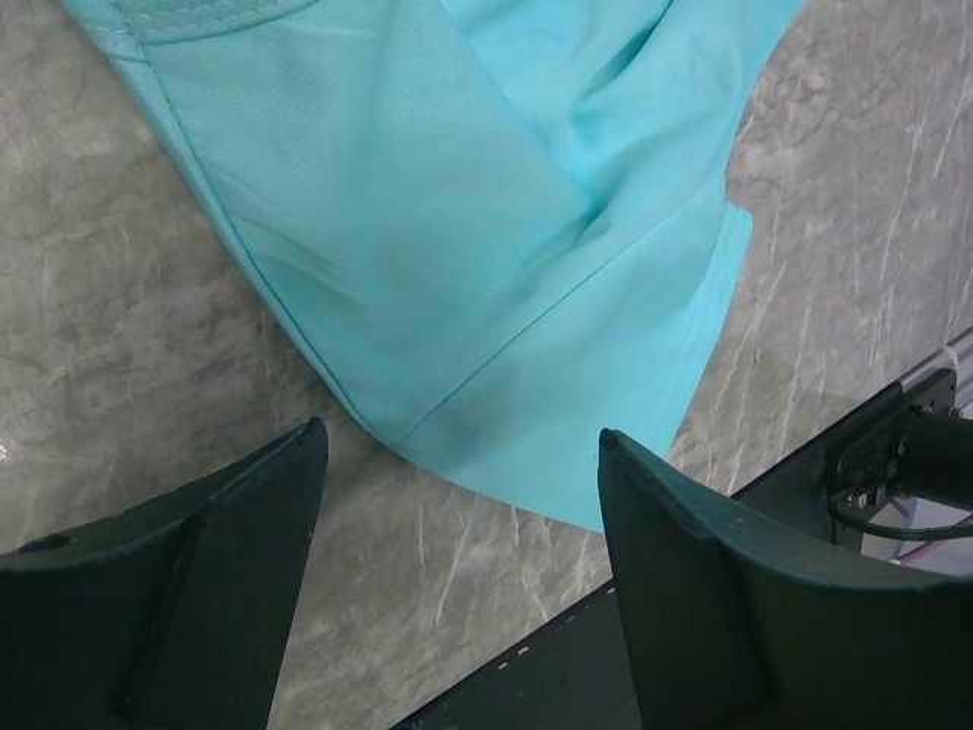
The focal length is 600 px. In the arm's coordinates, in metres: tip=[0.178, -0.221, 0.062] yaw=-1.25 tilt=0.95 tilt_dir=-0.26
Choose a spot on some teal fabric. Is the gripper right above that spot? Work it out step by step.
Teal fabric: at (467, 196)
Spot straight below the gripper: (380, 410)
Error right in the image ≈ 0.025 m
Error up in the image ≈ 0.065 m
Image right, in the arm's axes = (cos(yaw), sin(yaw)) = (cos(-1.25), sin(-1.25)) = (0.315, -0.949)
Image up, in the arm's axes = (-sin(yaw), cos(yaw)) = (0.949, 0.315)
Move = error right × image right + error up × image up = 0.025 × (0.315, -0.949) + 0.065 × (0.949, 0.315) = (0.070, -0.003) m
Goal = tip + move = (0.178, -0.221) + (0.070, -0.003) = (0.248, -0.224) m
Distance to move = √(0.070² + (-0.003)²) = 0.070 m
Lined up (within 0.02 m)? 0.070 ≥ 0.02, so no
